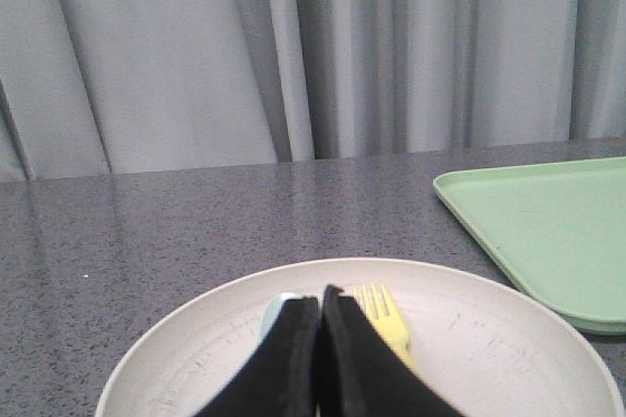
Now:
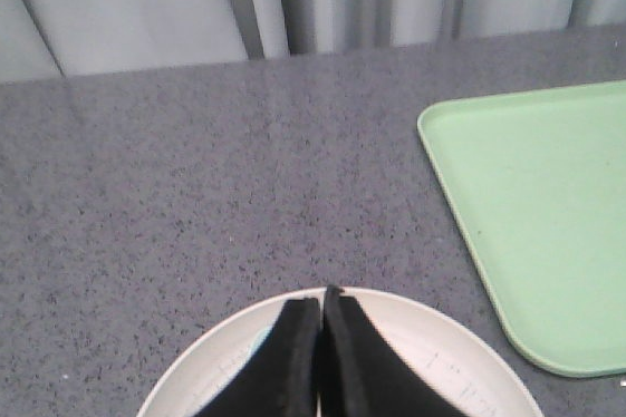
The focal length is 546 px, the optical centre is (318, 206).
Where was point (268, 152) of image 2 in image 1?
[292, 208]
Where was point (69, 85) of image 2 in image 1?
[116, 178]
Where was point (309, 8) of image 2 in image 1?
[334, 120]
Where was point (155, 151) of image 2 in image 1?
[187, 210]
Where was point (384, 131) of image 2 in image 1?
[402, 195]
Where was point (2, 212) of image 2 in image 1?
[36, 246]
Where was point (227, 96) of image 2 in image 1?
[257, 181]
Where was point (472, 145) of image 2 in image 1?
[487, 200]
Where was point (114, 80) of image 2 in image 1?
[157, 175]
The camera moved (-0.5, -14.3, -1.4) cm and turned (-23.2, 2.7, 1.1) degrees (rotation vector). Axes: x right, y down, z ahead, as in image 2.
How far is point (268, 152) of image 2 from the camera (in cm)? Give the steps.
Same point in image 1: (292, 208)
Lens distortion: small
With the camera's turn undone = (292, 208) rotated by (23.2, -2.7, -1.1) degrees = (260, -25)
Parallax in y = -25 - 152 = -177 px
Pixels from centre = -25 - 206 = -231 px
Depth = (focal length × move down - pixels from centre × move ahead) / parallax = (546 × (-14.3) - (-231) × (-1.4)) / (-177) = (-7807.8 - 323.4) / (-177) = -8131.2 / (-177) = 45.9 cm
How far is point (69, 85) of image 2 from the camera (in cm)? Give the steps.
Same point in image 1: (116, 178)
Lens distortion: small
With the camera's turn undone = (116, 178) rotated by (23.2, -2.7, -1.1) degrees = (58, -60)
Parallax in y = -60 - 85 = -145 px
Pixels from centre = -60 - 206 = -266 px
Depth = (focal length × move down - pixels from centre × move ahead) / parallax = (546 × (-14.3) - (-266) × (-1.4)) / (-145) = (-7807.8 - 372.4) / (-145) = -8180.2 / (-145) = 56.4 cm
